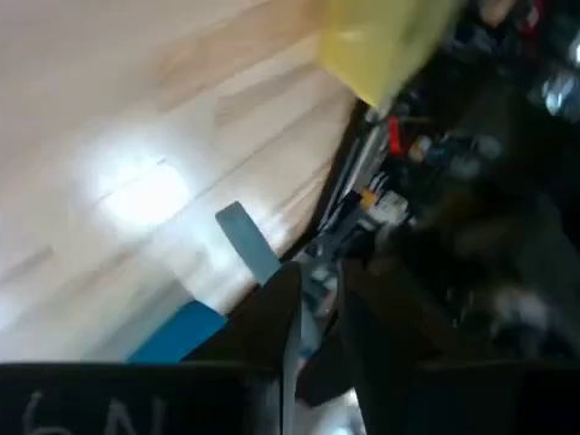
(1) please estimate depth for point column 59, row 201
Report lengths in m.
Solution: It's roughly 0.199m from the lens.
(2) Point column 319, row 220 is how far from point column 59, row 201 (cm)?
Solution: Estimated: 54.8cm.
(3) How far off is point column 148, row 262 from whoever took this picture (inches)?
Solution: Approximately 12.5in.
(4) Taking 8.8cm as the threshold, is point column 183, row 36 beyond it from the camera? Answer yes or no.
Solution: Yes
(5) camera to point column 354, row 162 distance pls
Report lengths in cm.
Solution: About 62.0cm from the camera.
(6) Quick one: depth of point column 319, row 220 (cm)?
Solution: The camera is 72.0cm from point column 319, row 220.
